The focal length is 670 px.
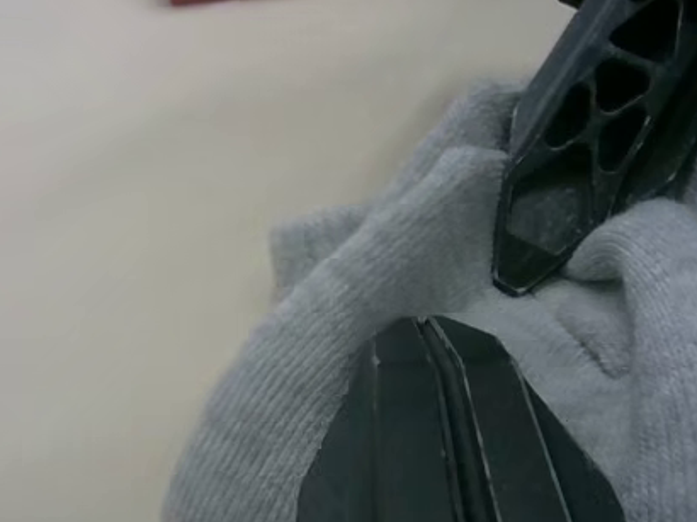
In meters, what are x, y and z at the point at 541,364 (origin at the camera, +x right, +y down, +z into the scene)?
(0.029, 0.016, 0.100)

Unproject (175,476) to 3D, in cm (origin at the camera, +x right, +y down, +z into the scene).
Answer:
(-2.3, 2.8, 8.6)

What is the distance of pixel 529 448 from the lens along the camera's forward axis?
64 mm

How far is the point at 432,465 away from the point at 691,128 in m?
0.088

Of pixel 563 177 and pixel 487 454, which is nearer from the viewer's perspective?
pixel 487 454

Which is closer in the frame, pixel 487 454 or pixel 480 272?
pixel 487 454

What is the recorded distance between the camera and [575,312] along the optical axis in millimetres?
106

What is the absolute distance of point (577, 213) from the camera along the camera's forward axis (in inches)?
4.53

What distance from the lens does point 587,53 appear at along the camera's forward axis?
0.122m

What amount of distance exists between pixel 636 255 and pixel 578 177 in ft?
0.069

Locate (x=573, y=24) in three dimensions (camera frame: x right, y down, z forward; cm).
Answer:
(4.4, -4.6, 13.1)

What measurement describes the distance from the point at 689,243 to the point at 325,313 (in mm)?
55

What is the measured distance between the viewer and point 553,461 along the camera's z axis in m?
0.063

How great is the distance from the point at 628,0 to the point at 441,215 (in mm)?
56

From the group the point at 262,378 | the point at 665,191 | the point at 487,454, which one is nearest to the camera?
the point at 487,454

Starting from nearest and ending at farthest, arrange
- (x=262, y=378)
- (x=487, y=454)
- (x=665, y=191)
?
(x=487, y=454) < (x=262, y=378) < (x=665, y=191)

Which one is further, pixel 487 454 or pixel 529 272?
pixel 529 272

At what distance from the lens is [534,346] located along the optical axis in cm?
10.3

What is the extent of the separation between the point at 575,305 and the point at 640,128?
0.116ft

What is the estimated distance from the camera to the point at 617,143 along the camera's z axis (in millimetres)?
118

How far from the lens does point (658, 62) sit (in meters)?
0.120

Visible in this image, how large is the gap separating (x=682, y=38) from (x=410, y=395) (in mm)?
89

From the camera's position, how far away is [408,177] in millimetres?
128
